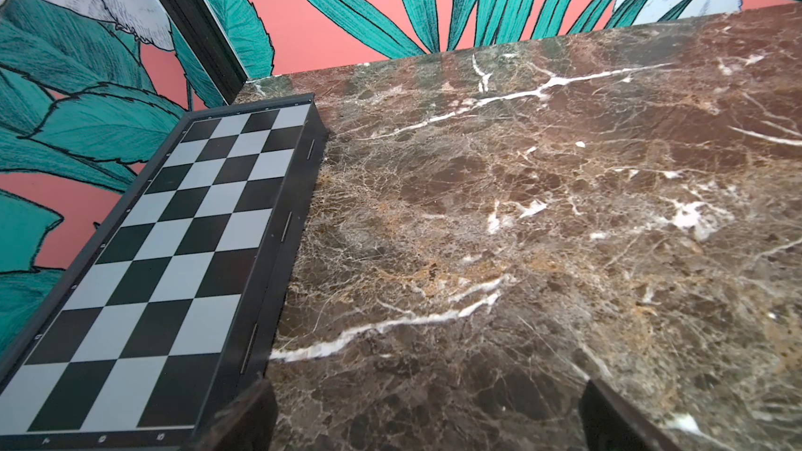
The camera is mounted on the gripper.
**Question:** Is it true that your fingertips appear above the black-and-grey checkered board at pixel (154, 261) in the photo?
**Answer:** Nope.

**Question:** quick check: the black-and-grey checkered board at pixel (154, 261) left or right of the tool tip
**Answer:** left

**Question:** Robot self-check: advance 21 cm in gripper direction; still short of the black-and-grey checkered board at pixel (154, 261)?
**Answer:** Nope.

